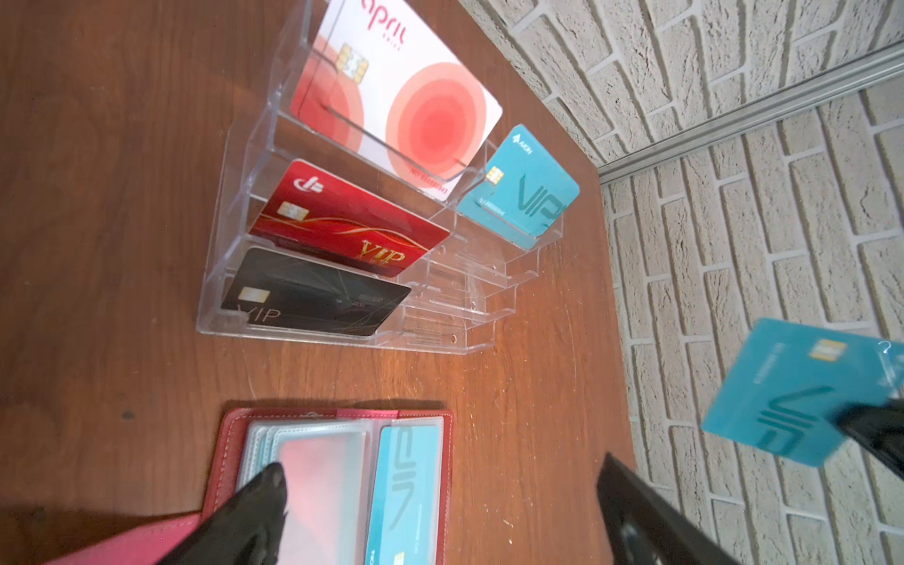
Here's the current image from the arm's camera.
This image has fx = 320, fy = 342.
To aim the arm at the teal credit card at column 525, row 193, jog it 2.3in to the right and 1.9in up.
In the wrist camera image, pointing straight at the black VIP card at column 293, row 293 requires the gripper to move up.
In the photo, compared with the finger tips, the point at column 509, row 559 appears lower.
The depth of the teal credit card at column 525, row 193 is 8.4in.
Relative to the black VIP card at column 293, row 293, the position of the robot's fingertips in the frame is lower.
